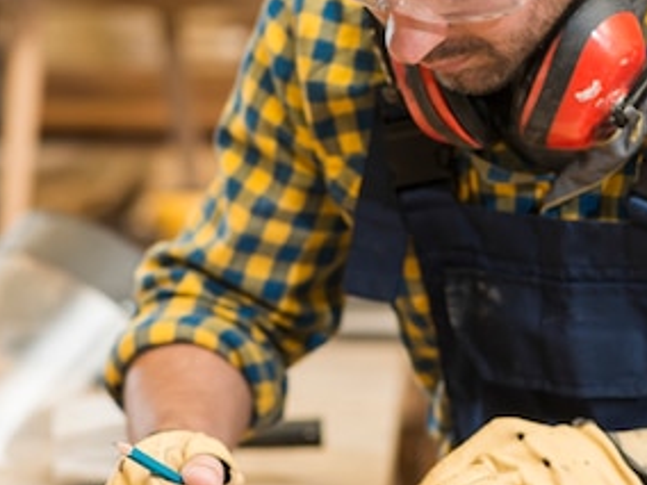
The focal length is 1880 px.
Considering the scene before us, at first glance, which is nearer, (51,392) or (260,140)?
(260,140)

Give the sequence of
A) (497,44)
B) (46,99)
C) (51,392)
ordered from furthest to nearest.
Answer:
1. (46,99)
2. (51,392)
3. (497,44)

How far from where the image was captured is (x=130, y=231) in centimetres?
539

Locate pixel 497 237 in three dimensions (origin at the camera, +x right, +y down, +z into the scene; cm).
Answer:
(20, 0, 214)

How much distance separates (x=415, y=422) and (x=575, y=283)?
160 cm

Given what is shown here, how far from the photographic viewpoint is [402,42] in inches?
76.5

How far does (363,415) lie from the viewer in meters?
3.02

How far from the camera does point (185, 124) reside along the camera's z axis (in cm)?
486

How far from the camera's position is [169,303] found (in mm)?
2409

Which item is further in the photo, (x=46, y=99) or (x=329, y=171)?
(x=46, y=99)

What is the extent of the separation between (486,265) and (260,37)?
44cm

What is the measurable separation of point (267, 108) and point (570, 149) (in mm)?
494

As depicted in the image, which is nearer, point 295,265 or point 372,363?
point 295,265

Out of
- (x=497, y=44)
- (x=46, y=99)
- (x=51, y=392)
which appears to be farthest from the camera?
(x=46, y=99)

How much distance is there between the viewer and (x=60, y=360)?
309 cm

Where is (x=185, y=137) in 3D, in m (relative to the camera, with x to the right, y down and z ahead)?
(-0.35, -0.27, 4.84)

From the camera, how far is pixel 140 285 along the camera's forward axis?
2.50 metres

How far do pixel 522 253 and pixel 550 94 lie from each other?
9.7 inches

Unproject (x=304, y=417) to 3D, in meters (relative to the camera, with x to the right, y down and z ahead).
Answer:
(-0.03, 0.27, 2.92)

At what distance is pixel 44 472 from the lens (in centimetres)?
275

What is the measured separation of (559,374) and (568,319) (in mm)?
73

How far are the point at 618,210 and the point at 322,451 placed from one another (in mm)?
802

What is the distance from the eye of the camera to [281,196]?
239cm
